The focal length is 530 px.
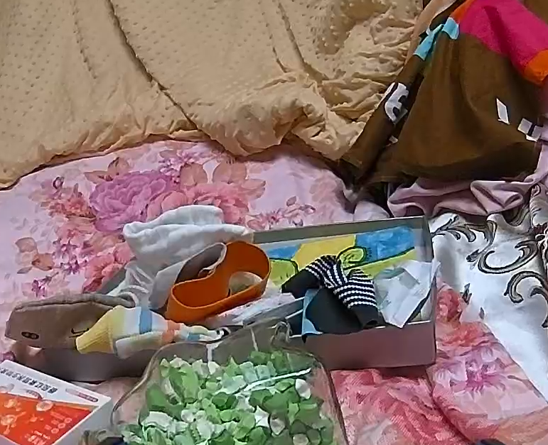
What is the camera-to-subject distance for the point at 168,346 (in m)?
0.367

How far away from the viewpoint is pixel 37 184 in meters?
0.803

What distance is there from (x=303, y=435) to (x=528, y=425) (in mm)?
132

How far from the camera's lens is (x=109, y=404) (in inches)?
13.63

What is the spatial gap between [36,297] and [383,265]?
1.449 feet

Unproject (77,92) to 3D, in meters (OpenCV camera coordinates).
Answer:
(-0.355, -0.246, 0.894)

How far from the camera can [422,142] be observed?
0.614 m

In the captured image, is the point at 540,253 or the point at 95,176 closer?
the point at 540,253

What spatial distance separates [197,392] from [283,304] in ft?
0.310

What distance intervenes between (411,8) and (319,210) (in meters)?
0.365

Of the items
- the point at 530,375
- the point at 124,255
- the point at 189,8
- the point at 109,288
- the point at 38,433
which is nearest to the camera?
the point at 38,433

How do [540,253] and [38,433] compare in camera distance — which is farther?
[540,253]

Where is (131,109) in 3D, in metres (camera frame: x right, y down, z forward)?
(-0.240, -0.196, 0.856)

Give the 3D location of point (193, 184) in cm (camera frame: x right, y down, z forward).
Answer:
(-11.9, -5.8, 77.8)

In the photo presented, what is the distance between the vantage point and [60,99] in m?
0.889

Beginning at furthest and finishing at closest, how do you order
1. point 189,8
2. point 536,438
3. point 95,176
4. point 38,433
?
point 189,8, point 95,176, point 38,433, point 536,438

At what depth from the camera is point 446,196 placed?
604 mm

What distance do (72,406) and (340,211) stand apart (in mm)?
476

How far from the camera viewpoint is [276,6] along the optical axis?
102.0 centimetres

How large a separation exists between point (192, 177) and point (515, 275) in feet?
1.675

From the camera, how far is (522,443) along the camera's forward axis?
23.9 centimetres

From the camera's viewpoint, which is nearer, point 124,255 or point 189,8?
point 124,255

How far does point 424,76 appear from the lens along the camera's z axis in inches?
28.12
